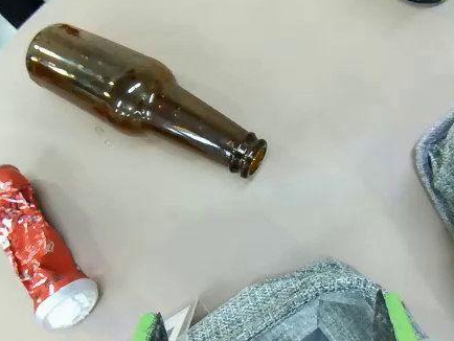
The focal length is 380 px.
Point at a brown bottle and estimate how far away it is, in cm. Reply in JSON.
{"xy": [139, 96], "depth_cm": 22.1}
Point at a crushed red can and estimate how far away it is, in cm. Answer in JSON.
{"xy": [29, 246], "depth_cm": 24.5}
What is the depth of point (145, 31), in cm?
27.4
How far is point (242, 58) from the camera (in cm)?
25.1
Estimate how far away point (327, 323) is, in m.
0.21
